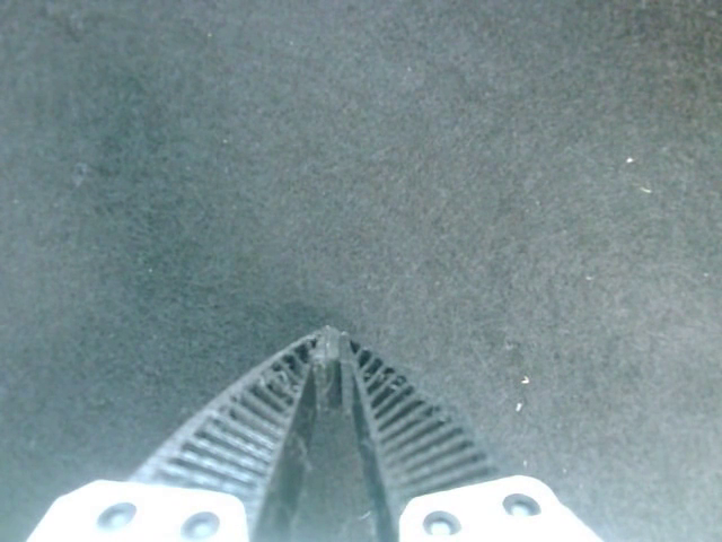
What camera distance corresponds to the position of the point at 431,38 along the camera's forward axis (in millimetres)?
165

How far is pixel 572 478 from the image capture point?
158 millimetres

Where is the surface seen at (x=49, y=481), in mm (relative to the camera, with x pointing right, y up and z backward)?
(-100, -64, -155)

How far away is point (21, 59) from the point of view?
0.171 metres

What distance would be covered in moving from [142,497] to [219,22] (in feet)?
0.494

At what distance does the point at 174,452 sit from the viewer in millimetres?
89

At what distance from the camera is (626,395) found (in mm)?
159

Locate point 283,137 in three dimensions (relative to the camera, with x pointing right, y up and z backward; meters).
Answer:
(-0.031, 0.043, -0.165)

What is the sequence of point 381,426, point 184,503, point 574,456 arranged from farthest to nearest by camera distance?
point 574,456 > point 381,426 > point 184,503

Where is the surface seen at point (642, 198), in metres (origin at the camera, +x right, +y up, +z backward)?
(0.082, 0.023, -0.160)

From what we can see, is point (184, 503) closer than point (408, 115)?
Yes

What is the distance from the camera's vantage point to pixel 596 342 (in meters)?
0.159

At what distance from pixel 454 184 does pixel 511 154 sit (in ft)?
0.068

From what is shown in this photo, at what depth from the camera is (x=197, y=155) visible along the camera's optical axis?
16.6cm

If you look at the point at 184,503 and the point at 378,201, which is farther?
the point at 378,201

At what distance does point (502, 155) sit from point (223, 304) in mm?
100

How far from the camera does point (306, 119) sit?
0.541 feet

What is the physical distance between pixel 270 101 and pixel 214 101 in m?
0.018

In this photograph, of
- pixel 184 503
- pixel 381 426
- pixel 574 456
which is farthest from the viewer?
pixel 574 456

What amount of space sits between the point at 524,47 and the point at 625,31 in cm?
3.3

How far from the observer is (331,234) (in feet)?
0.530

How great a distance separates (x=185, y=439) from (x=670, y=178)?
0.155 metres

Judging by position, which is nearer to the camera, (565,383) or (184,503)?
(184,503)
